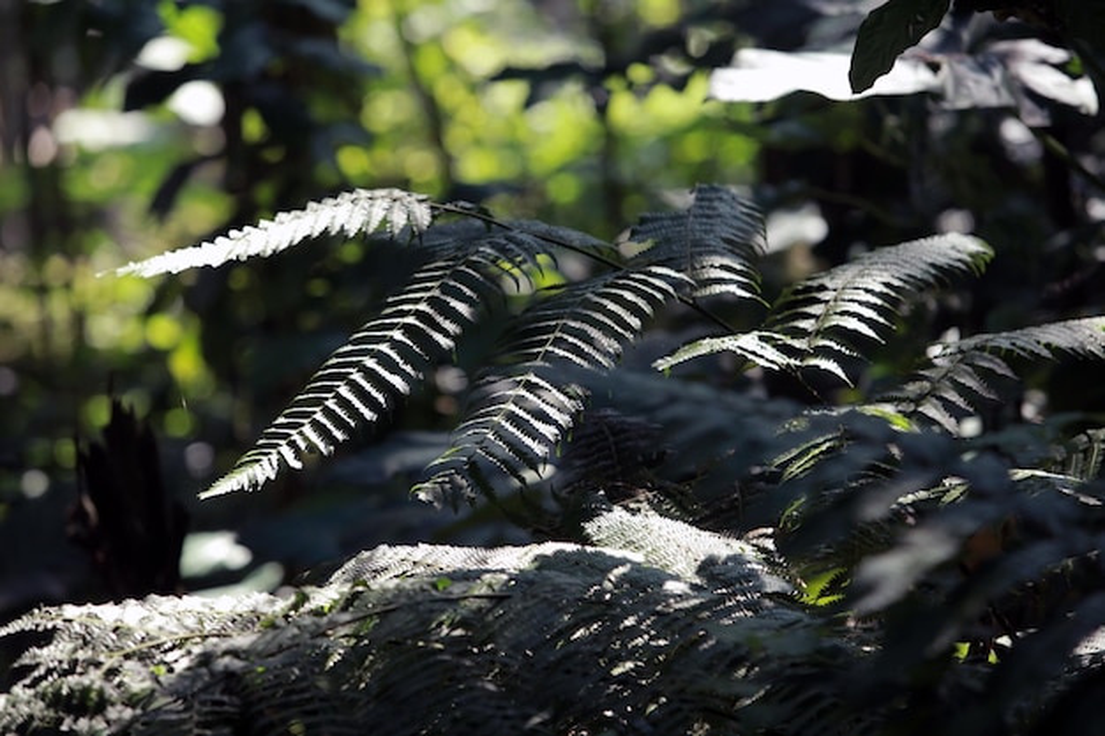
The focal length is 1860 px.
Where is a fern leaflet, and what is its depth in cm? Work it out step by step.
Location: (842, 307)
Edge pixels: (659, 368), (984, 244)
Apparent span = sqrt((984 - 659)^2 + (368 - 244)^2) = 348 px
True span ≈ 19.5 cm
Distance = focal length * true span / apparent span = 1860 * 19.5 / 348 = 104.2 cm
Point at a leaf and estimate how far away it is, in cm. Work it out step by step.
Location: (300, 228)
Edge pixels: (117, 270), (424, 200)
Apparent span = sqrt((424 - 117)^2 + (270 - 200)^2) = 315 px
True span ≈ 16.6 cm
Distance = focal length * true span / apparent span = 1860 * 16.6 / 315 = 98.0 cm
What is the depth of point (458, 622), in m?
0.853
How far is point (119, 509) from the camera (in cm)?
124.1
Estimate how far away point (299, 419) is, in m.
0.924
